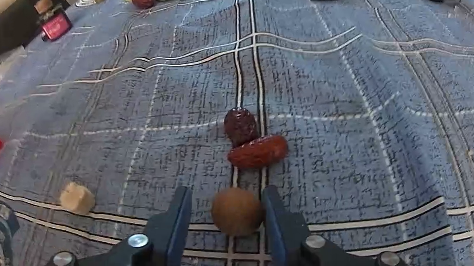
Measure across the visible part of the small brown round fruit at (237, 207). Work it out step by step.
Physical span: about 2.3 cm
Edges: (237, 187), (237, 236)
Span in pixels = 236 - 187 = 49 px
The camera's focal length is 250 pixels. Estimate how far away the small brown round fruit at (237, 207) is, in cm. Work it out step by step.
Depth = focal length * physical span / span in pixels = 250 * 2.3 / 49 = 11.7 cm
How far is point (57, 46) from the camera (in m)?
0.364
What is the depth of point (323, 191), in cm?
12.2
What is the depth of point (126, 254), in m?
0.068
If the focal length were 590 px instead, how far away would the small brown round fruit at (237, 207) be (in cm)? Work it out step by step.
Depth = focal length * physical span / span in pixels = 590 * 2.3 / 49 = 27.7 cm
